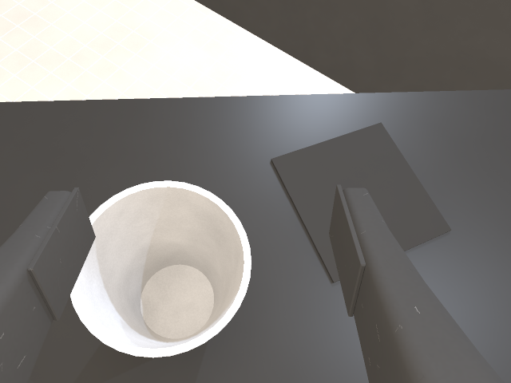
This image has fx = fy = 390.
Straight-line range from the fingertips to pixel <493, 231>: 27 cm.
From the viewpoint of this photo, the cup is 25 cm away.
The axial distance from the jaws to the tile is 17 cm.
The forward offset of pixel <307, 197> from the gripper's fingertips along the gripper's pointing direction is 15 cm.
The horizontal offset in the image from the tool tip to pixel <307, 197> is 5 cm to the right.
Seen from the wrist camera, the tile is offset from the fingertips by 9 cm to the right.
